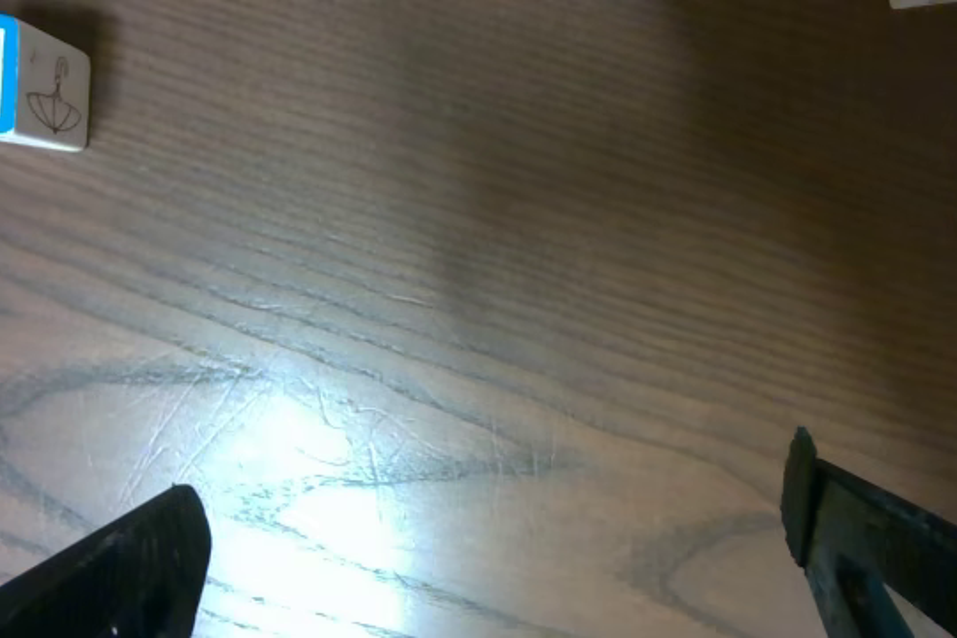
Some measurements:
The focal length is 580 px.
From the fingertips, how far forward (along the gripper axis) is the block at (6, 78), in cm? In the pointing direction, the distance still to close between the jaws and the block at (6, 78) is 8.7 cm.
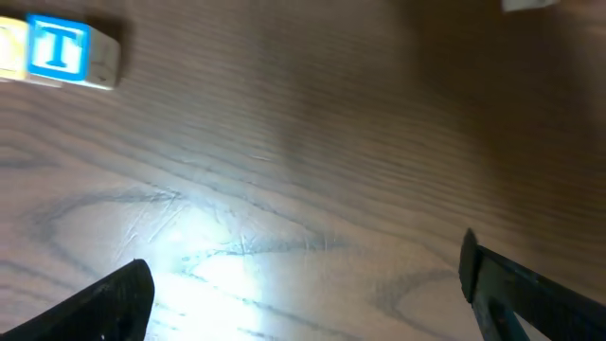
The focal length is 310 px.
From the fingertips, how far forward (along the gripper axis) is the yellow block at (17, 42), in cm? In the pointing direction, the distance still to close between the jaws and the yellow block at (17, 42) is 9.7 cm.
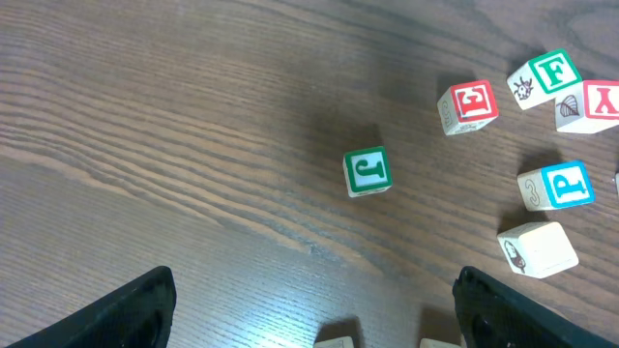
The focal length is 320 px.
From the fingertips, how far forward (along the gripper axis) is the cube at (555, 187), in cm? In the pointing direction, the distance still to close between the jaws and the cube at (555, 187) is 12.1 cm.
